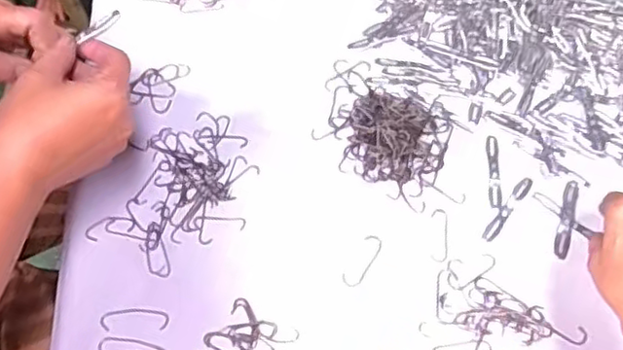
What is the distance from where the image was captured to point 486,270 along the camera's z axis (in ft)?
1.607

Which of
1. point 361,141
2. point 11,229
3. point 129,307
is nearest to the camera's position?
point 11,229

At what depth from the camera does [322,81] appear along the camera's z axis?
0.570 metres

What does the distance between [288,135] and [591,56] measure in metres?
0.283

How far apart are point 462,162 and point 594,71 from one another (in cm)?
15.5

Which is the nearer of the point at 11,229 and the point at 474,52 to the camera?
the point at 11,229

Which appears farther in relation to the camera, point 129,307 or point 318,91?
point 318,91

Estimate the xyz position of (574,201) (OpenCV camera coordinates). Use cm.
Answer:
(21.2, 2.2, 51.3)

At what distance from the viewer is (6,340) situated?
0.517 m

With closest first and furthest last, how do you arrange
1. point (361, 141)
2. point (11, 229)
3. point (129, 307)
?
point (11, 229)
point (129, 307)
point (361, 141)

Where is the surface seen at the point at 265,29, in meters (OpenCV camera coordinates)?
(-0.043, -0.136, 0.596)

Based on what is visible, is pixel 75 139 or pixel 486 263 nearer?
pixel 75 139

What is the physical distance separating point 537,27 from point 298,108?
0.231 meters

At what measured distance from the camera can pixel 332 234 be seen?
1.653ft

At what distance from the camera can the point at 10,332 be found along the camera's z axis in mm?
523

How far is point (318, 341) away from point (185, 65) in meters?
0.275

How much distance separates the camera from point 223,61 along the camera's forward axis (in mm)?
578

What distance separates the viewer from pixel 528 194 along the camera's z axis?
1.691 ft

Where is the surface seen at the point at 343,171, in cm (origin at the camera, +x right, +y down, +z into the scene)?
(2.6, -0.3, 52.8)

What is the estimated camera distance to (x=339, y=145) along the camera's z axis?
53.8 centimetres

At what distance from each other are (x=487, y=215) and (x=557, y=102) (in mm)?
129

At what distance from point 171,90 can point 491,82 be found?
0.930 ft

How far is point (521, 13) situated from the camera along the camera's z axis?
0.583 meters
